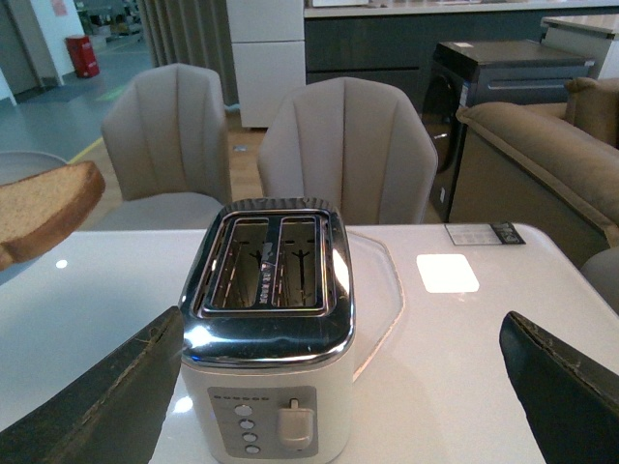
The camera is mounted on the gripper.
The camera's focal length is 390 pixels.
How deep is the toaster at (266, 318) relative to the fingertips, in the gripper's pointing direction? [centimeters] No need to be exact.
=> 16 cm
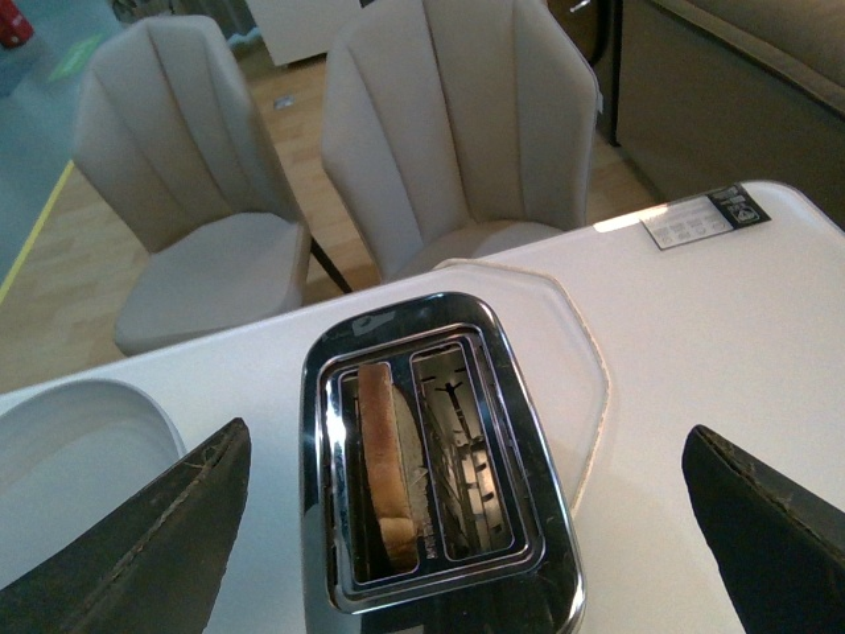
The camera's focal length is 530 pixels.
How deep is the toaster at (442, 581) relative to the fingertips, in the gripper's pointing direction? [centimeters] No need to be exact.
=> 10 cm
